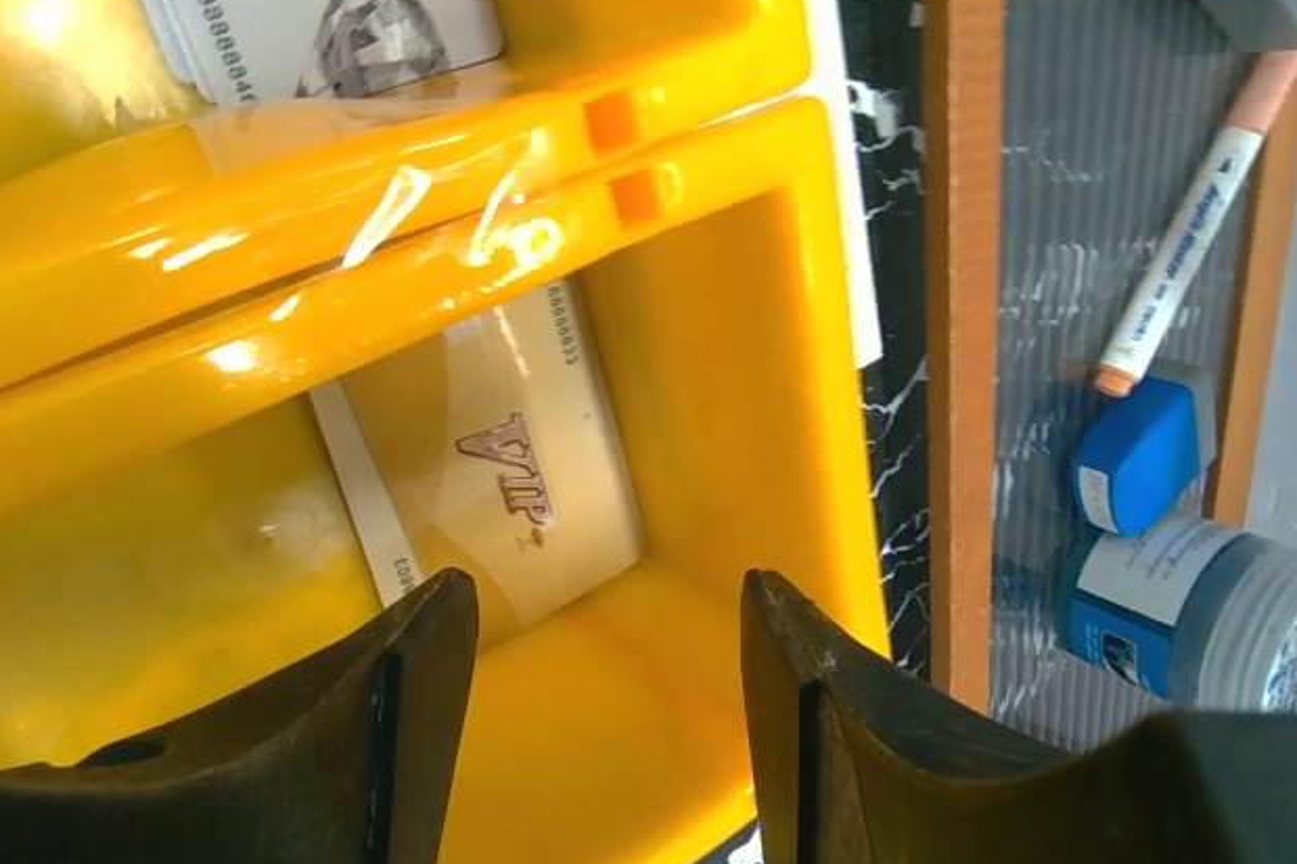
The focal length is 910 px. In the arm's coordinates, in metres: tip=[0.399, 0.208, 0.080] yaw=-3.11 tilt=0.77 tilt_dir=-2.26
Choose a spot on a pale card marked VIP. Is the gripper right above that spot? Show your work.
Pale card marked VIP: at (505, 459)
Where the gripper would land: (465, 492)
Offset right in the image ~ 0.009 m
Offset up in the image ~ 0.006 m
Image right, in the arm's axes = (cos(yaw), sin(yaw)) = (cos(-3.11), sin(-3.11)) = (-1.000, -0.032)
Image up, in the arm's axes = (-sin(yaw), cos(yaw)) = (0.032, -1.000)
Move = offset right * image right + offset up * image up = 0.009 * (-1.000, -0.032) + 0.006 * (0.032, -1.000) = (-0.009, -0.006) m
Target = tip + move = (0.399, 0.208) + (-0.009, -0.006) = (0.390, 0.202) m
Distance to move = sqrt((-0.009)**2 + (-0.006)**2) = 0.011 m
Lined up (within 0.02 m)? 0.011 < 0.02, so yes
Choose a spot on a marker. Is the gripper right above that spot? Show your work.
Marker: at (1195, 231)
Where the gripper would land: (465, 492)
Offset right in the image ~ 0.242 m
Offset up in the image ~ 0.047 m
Image right, in the arm's axes = (cos(yaw), sin(yaw)) = (cos(-3.11), sin(-3.11)) = (-1.000, -0.032)
Image up, in the arm's axes = (-sin(yaw), cos(yaw)) = (0.032, -1.000)
Move = offset right * image right + offset up * image up = 0.242 * (-1.000, -0.032) + 0.047 * (0.032, -1.000) = (-0.240, -0.055) m
Target = tip + move = (0.399, 0.208) + (-0.240, -0.055) = (0.159, 0.153) m
Distance to move = sqrt((-0.240)**2 + (-0.055)**2) = 0.246 m
Lined up (within 0.02 m)? 0.246 >= 0.02, so no
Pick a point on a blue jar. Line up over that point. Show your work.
Blue jar: at (1206, 609)
Where the gripper would land: (465, 492)
Offset right in the image ~ 0.223 m
Offset up in the image ~ -0.067 m
Image right, in the arm's axes = (cos(yaw), sin(yaw)) = (cos(-3.11), sin(-3.11)) = (-1.000, -0.032)
Image up, in the arm's axes = (-sin(yaw), cos(yaw)) = (0.032, -1.000)
Move = offset right * image right + offset up * image up = 0.223 * (-1.000, -0.032) + (-0.067) * (0.032, -1.000) = (-0.225, 0.060) m
Target = tip + move = (0.399, 0.208) + (-0.225, 0.060) = (0.174, 0.268) m
Distance to move = sqrt((-0.225)**2 + 0.060**2) = 0.233 m
Already lined up (within 0.02 m)? 0.233 >= 0.02, so no
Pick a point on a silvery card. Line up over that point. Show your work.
Silvery card: at (325, 21)
Where the gripper would land: (465, 492)
Offset right in the image ~ -0.021 m
Offset up in the image ~ 0.089 m
Image right, in the arm's axes = (cos(yaw), sin(yaw)) = (cos(-3.11), sin(-3.11)) = (-1.000, -0.032)
Image up, in the arm's axes = (-sin(yaw), cos(yaw)) = (0.032, -1.000)
Move = offset right * image right + offset up * image up = -0.021 * (-1.000, -0.032) + 0.089 * (0.032, -1.000) = (0.024, -0.088) m
Target = tip + move = (0.399, 0.208) + (0.024, -0.088) = (0.423, 0.120) m
Distance to move = sqrt(0.024**2 + (-0.088)**2) = 0.091 m
Already lined up (within 0.02 m)? 0.091 >= 0.02, so no
